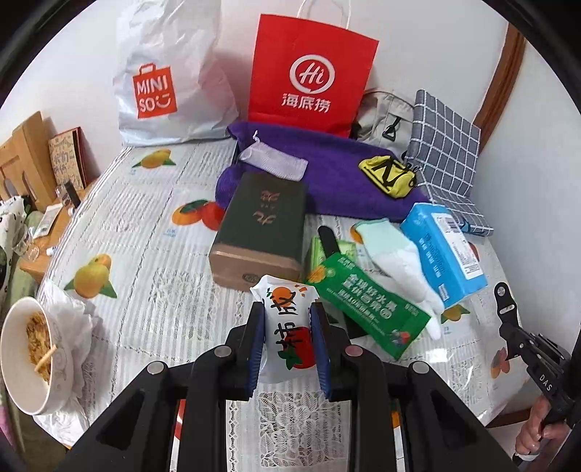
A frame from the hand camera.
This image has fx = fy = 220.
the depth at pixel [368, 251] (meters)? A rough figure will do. 0.29 m
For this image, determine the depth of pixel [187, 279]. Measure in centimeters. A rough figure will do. 22 cm
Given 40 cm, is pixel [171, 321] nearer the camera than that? Yes
